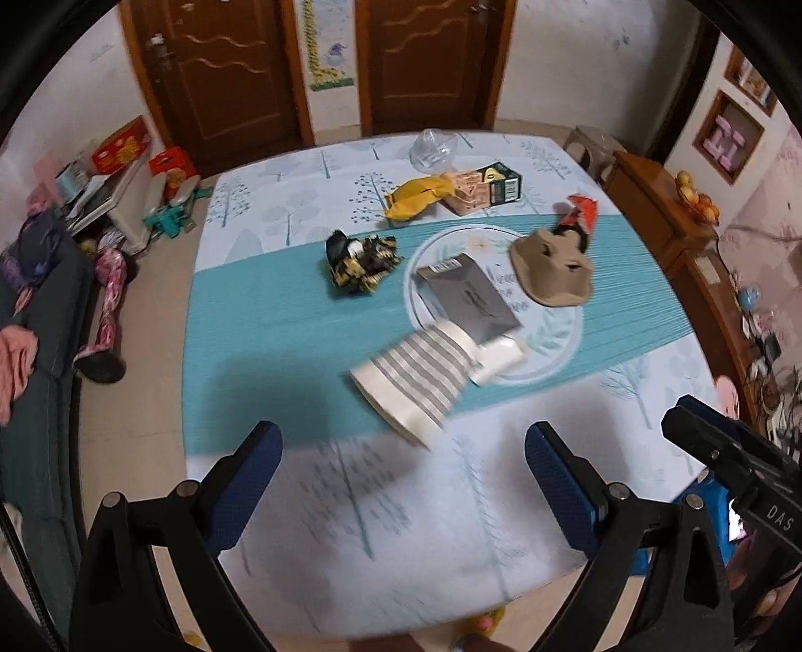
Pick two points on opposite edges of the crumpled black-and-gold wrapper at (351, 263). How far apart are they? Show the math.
Real size ≈ 6.4 cm
Edges: (326, 260), (394, 268)
Apparent size = sqrt((394 - 326)^2 + (268 - 260)^2) = 68 px
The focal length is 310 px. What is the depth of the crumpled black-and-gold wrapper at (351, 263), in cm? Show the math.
Distance from the camera = focal length * real size / apparent size = 310 * 6.4 / 68 = 29.2 cm
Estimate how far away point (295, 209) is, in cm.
37.4
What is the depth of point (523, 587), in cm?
19.1
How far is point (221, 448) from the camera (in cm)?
24.3
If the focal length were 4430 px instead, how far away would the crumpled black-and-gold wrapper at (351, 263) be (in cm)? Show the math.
Distance from the camera = focal length * real size / apparent size = 4430 * 6.4 / 68 = 416.9 cm
